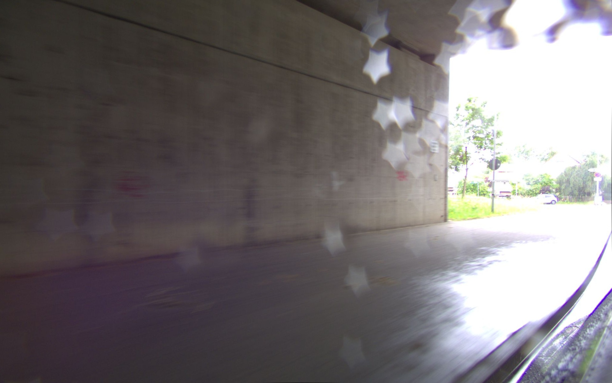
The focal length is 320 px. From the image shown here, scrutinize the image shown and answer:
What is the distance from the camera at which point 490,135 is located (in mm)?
26726

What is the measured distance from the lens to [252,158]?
6.76 meters

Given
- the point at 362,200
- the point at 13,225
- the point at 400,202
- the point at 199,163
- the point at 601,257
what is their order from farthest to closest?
the point at 400,202
the point at 362,200
the point at 601,257
the point at 199,163
the point at 13,225

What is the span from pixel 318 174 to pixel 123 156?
4350 millimetres

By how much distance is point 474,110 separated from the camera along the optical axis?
24.4 metres

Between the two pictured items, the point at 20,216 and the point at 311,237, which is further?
the point at 311,237

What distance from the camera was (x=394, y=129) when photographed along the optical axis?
32.8 feet

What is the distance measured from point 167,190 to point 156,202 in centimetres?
28

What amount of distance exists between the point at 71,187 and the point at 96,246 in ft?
3.11

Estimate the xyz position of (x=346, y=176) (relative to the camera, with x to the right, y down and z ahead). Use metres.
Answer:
(1.24, -0.31, 8.65)

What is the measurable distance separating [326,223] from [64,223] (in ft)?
17.8

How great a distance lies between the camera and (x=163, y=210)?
5.61 m

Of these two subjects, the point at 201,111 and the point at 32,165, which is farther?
the point at 201,111

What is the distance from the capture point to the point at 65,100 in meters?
4.70

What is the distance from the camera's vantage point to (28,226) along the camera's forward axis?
4456 mm

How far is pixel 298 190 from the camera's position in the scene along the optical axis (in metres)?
7.61

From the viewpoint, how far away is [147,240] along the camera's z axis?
5.45 metres

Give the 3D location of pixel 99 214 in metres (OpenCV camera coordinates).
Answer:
(-3.21, 0.40, 5.01)

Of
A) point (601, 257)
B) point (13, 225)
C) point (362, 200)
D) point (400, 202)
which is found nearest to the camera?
point (13, 225)

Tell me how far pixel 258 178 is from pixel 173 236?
2048mm

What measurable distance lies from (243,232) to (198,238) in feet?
3.17

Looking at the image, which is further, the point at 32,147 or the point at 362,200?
the point at 362,200

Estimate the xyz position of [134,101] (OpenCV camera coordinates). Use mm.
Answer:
(-2800, -1382, 5285)
